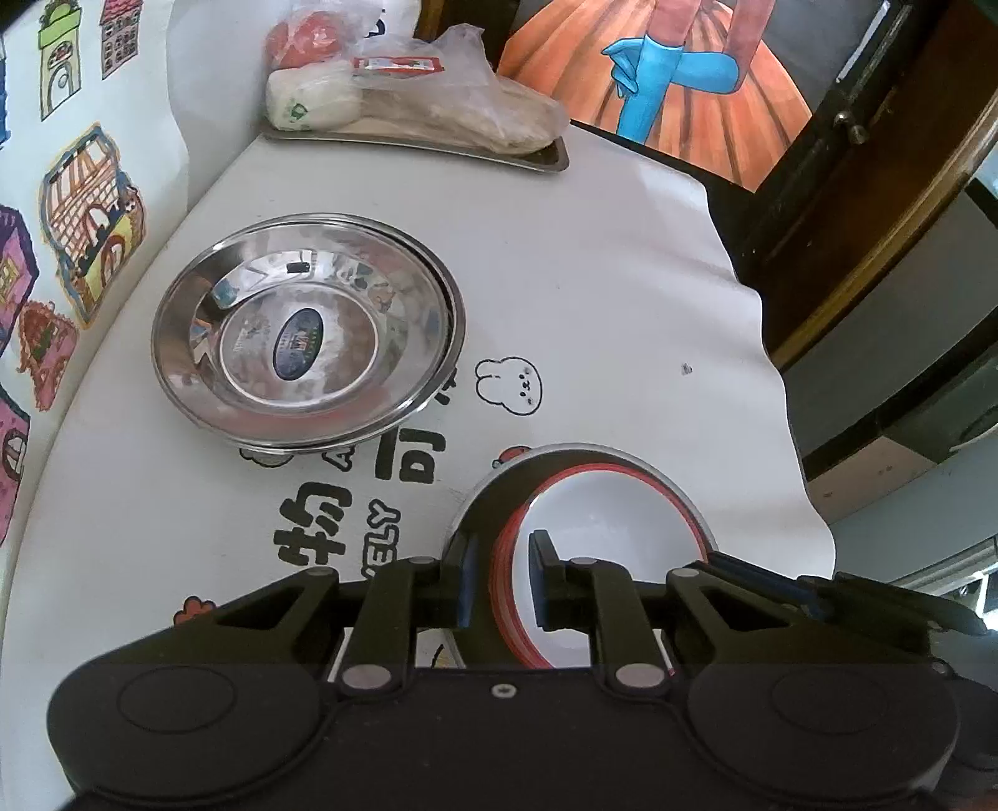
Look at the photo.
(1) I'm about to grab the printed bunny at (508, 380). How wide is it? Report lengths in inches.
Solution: 1.6 in.
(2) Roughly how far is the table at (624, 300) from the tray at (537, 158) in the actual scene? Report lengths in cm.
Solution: 18.4 cm.
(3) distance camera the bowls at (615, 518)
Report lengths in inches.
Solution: 7.0 in.
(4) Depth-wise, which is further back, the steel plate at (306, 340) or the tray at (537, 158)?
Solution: The tray.
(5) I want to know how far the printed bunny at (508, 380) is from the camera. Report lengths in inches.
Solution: 10.7 in.
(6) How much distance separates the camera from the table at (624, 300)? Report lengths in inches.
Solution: 13.4 in.
